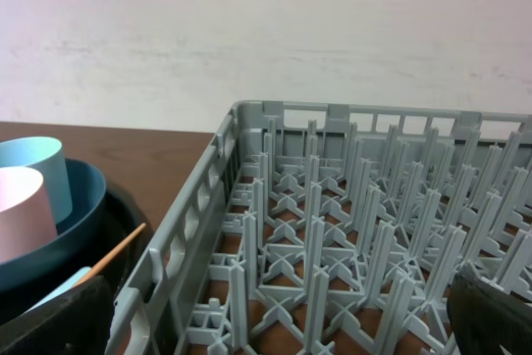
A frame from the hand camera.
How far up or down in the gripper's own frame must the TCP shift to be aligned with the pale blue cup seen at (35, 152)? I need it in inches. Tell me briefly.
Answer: It's 2 inches down in the gripper's frame.
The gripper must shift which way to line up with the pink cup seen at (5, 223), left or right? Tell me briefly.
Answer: For the pink cup seen at (5, 223), it's left.
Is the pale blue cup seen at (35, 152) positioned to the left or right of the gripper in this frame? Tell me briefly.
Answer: Left, as far as I can tell.
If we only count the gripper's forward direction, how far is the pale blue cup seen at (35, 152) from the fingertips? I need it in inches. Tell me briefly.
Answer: Approximately 11 inches.
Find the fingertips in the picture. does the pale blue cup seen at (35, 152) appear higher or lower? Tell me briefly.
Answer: In the picture, the pale blue cup seen at (35, 152) appears higher than the fingertips.
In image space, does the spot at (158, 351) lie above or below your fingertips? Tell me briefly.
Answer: In the frame, the spot at (158, 351) is below the fingertips.
